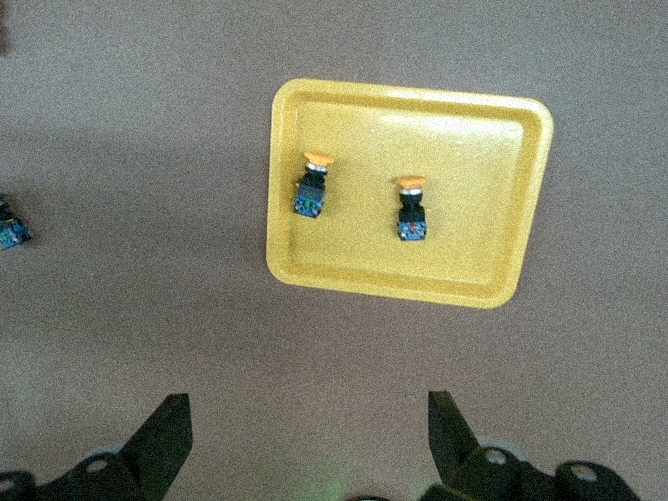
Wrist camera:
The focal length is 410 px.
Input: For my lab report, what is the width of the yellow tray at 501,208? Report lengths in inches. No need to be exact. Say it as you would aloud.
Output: thirteen inches
